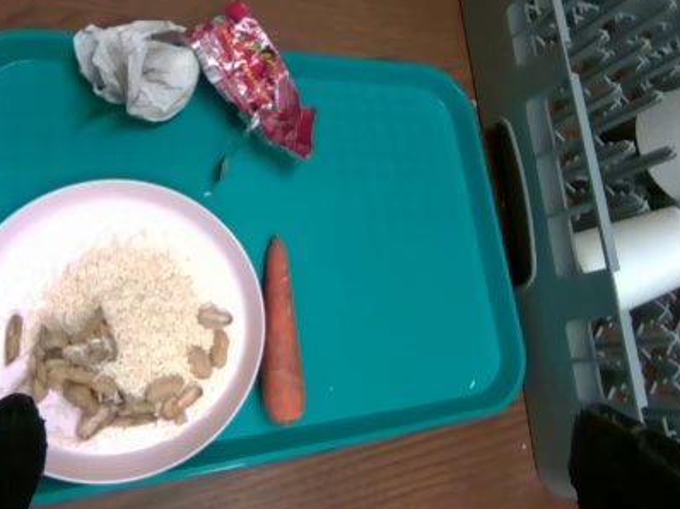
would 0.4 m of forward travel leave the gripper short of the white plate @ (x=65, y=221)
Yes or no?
no

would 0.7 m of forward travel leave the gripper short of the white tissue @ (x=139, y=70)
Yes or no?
no

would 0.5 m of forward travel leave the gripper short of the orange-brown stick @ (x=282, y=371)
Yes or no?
no

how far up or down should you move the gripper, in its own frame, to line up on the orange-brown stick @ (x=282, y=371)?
down: 0.178 m

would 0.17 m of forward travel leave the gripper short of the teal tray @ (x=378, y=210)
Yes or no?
yes

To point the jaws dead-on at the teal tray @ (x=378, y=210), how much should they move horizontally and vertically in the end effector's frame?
right: 0.057 m, down: 0.117 m

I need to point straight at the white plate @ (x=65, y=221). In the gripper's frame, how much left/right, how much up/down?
left: 0.157 m, down: 0.080 m

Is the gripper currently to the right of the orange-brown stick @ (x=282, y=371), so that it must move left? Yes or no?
yes

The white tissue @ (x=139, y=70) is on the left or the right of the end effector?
left

